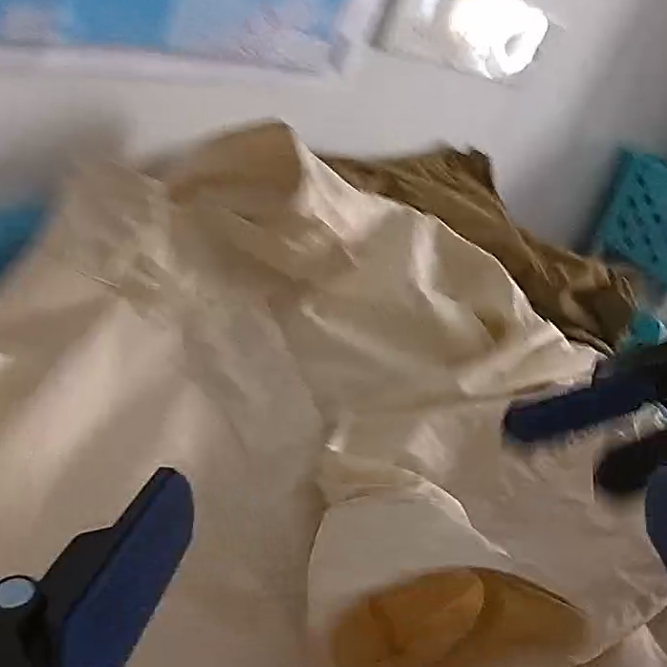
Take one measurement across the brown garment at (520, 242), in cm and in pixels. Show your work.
Real span ≈ 26.6 cm
Edges: (402, 158), (631, 320)
Span in the image = sqrt((631 - 402)^2 + (320 - 158)^2) = 281 px
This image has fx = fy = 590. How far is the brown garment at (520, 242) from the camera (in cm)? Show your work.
Depth = focal length * real span / span in the image = 590 * 26.6 / 281 = 55.9 cm
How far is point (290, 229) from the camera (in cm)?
35.8
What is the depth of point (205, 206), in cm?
34.9
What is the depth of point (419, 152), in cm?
56.7
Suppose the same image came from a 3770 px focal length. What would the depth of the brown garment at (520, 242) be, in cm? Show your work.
Depth = focal length * real span / span in the image = 3770 * 26.6 / 281 = 356.9 cm
